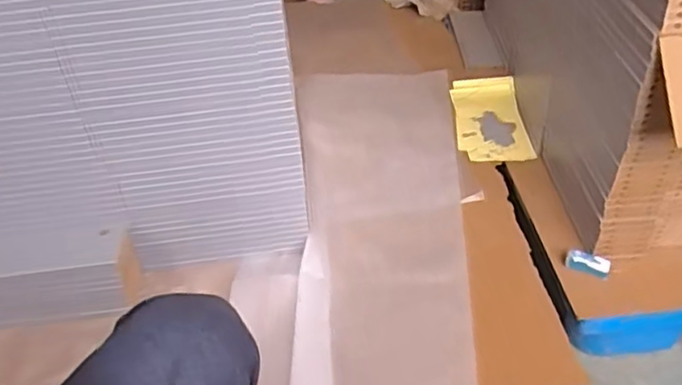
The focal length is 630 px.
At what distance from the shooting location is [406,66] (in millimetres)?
1394

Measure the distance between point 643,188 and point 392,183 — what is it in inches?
15.79

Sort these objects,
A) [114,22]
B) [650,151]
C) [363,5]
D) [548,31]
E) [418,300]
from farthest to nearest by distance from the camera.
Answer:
[363,5] → [548,31] → [418,300] → [650,151] → [114,22]

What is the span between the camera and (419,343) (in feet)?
2.85

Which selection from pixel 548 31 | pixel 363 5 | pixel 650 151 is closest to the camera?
pixel 650 151

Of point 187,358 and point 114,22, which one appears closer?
point 187,358

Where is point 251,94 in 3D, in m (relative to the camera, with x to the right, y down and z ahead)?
(-0.117, -0.128, 0.829)

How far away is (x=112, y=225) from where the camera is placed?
904 millimetres

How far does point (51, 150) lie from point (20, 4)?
20.2 centimetres

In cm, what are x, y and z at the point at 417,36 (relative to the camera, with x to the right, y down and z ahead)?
(17.8, -36.4, 147.7)

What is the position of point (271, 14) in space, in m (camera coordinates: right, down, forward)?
(-0.084, -0.215, 0.767)

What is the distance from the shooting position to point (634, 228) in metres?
0.91

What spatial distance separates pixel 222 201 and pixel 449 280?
1.167 feet

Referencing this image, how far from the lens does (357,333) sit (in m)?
0.88

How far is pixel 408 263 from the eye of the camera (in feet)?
3.19

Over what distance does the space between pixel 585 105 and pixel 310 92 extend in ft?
1.81

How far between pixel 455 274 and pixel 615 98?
48.0 cm

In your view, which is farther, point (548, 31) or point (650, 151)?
point (548, 31)

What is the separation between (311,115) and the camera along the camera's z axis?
50.54 inches

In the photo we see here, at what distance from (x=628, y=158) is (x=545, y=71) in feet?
1.51

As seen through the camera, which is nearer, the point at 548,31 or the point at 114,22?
the point at 114,22

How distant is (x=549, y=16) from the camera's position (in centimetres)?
128.4

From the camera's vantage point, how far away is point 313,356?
85.0 cm
